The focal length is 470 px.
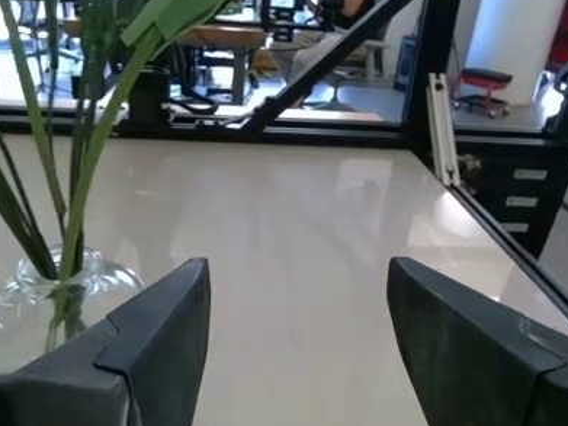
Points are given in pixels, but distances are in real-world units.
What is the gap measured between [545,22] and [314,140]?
3.95 meters

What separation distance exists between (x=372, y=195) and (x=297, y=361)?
0.894 feet

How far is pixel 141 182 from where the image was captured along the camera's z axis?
498 millimetres

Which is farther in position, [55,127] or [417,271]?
[55,127]

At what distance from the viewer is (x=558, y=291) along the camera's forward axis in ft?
1.28

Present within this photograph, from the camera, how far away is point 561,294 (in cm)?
38.8

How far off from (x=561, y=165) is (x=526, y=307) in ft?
1.36

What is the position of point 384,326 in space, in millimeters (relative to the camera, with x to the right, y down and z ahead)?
(68, 78, 329)

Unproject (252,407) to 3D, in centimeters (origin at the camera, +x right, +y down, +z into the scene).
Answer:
(-1.8, 10.6, 25.7)

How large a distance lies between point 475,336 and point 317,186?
461 millimetres

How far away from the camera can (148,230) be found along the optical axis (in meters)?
0.41

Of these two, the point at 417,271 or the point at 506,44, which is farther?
the point at 506,44

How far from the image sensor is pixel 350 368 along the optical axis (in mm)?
291

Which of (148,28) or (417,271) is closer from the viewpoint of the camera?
(417,271)

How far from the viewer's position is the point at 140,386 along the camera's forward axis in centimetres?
6.2

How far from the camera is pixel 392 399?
0.27 metres

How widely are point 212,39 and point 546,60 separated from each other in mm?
3365

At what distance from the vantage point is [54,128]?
59.3 centimetres

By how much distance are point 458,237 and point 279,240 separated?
174 millimetres

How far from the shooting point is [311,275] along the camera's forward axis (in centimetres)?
37.6

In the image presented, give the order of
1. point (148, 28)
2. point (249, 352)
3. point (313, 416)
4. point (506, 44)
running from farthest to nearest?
point (506, 44), point (249, 352), point (313, 416), point (148, 28)

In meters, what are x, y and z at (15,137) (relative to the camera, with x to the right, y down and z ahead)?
(-0.344, -0.096, 0.575)

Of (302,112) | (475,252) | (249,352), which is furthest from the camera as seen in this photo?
(302,112)
